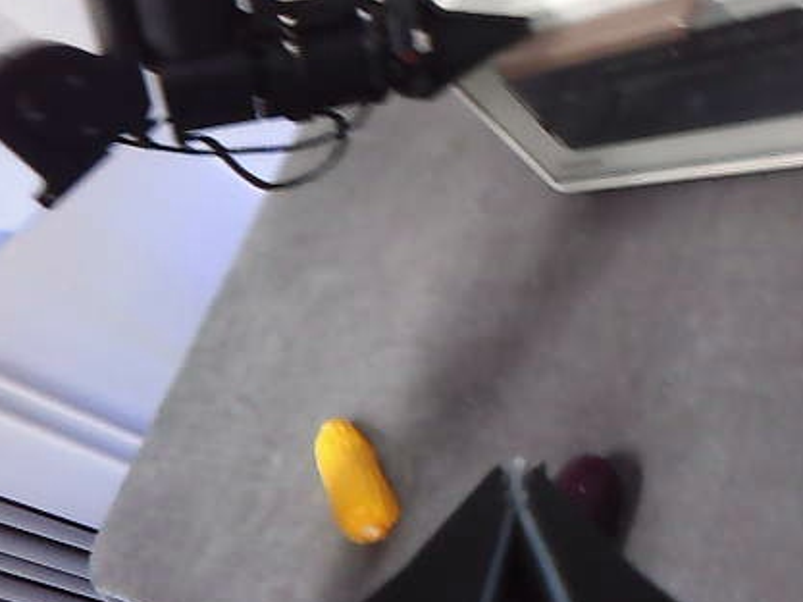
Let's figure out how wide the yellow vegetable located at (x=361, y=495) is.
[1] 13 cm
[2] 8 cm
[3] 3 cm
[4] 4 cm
4
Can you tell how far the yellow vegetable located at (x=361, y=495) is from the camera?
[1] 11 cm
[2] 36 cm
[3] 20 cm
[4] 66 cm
4
